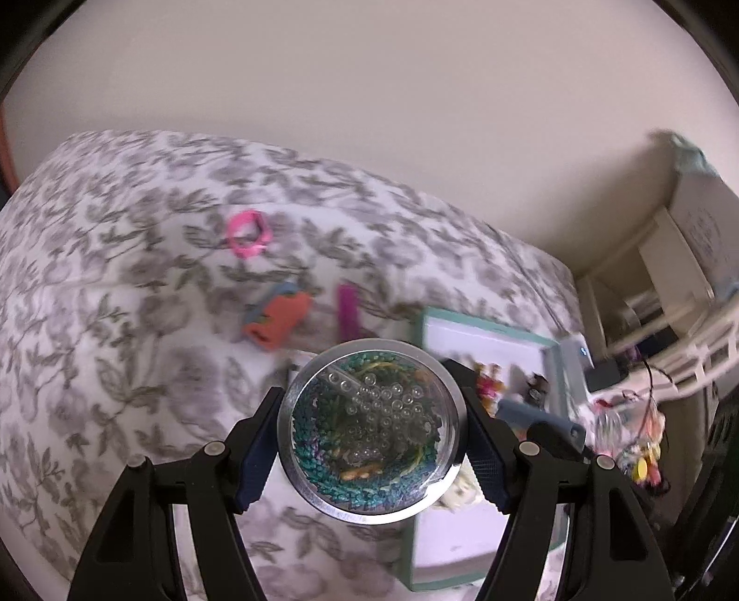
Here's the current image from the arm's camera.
What distance is the surface at <273, 145> from the camera at in centimetres? Roughly is fine. Its depth is about 42 cm.
What's the depth of the surface at <261, 299> in this frame in centimetres? Roughly is fine. It's about 28 cm away.
the surface at <326, 84> or the surface at <451, 466> nearer to camera The surface at <451, 466> is nearer the lens.
Estimate the real-world distance between the surface at <326, 84> and the surface at <261, 299>. Answer in centimetres. Roughly is fine. Around 34 cm.
How far are the surface at <591, 358> and the surface at <236, 203> from each other in centimetres? Roughly is fine. Best guess: 69 cm.
